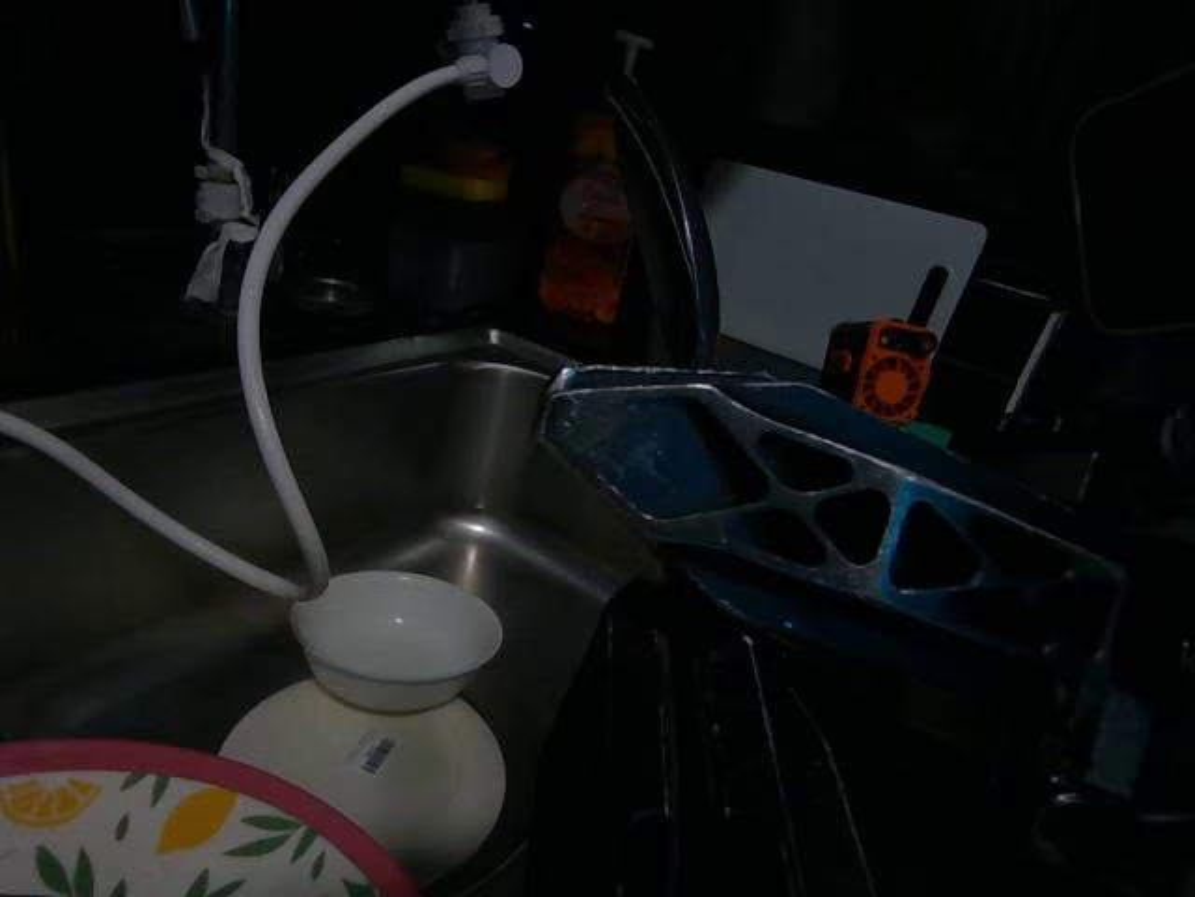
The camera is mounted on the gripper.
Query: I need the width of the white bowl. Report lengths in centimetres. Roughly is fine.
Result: 13 cm
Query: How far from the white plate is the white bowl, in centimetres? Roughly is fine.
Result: 9 cm
